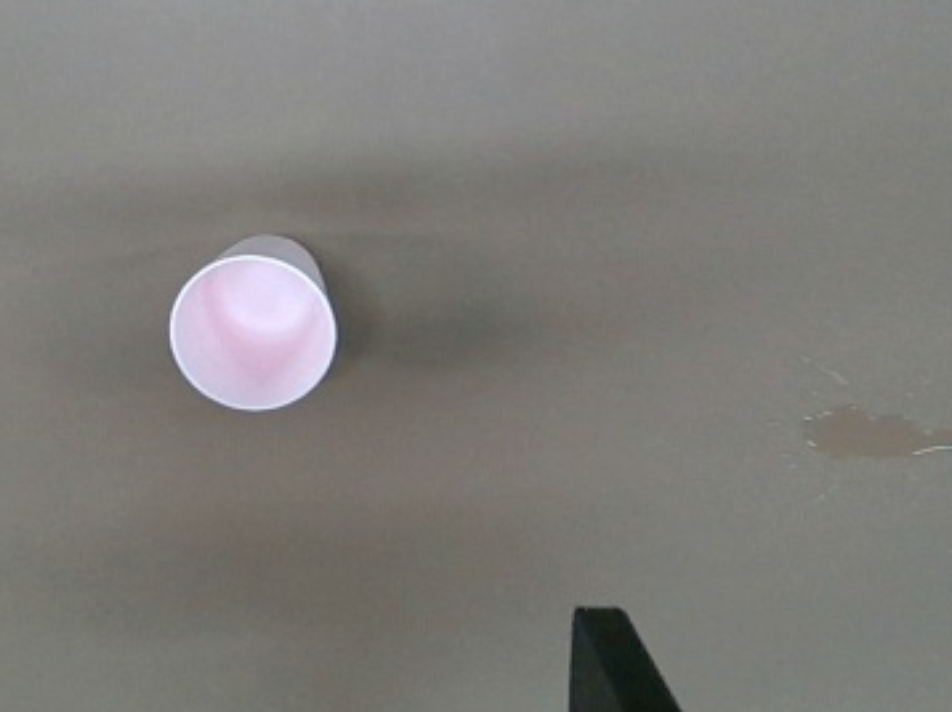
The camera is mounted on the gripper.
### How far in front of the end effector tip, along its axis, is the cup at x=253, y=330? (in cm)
37.1 centimeters

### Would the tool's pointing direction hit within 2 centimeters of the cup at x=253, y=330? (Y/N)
N

